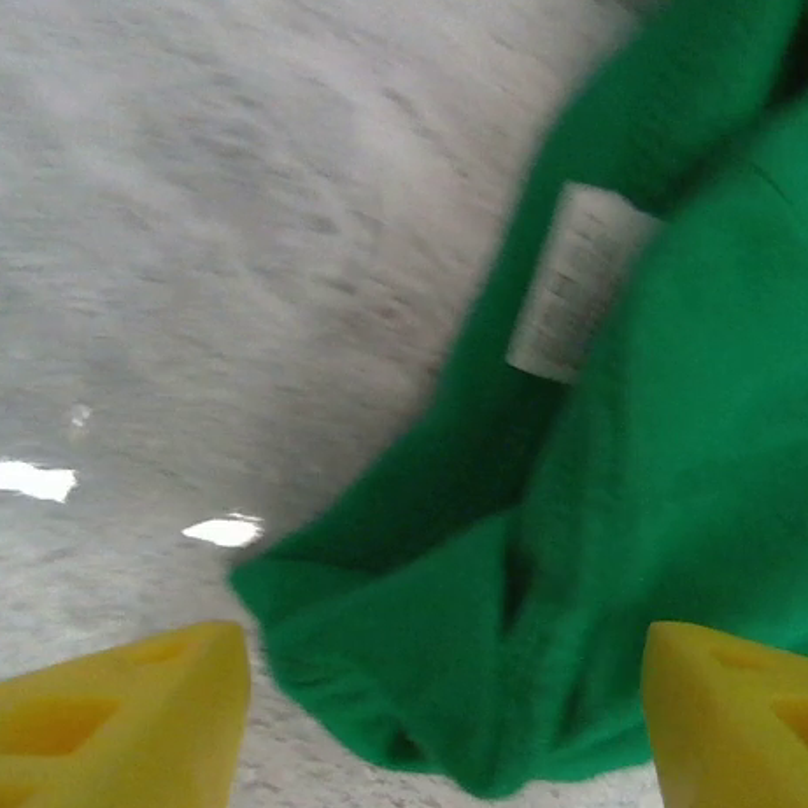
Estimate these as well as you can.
on the wrist cam picture how far up or down is the white label from where the fingers aim
I need it in cm. Round it.
=> 4 up
Going 2 cm along the direction the fingers point: short of the white label still?
=> yep
For alignment with the white label, would you move the gripper left or right?
=> right
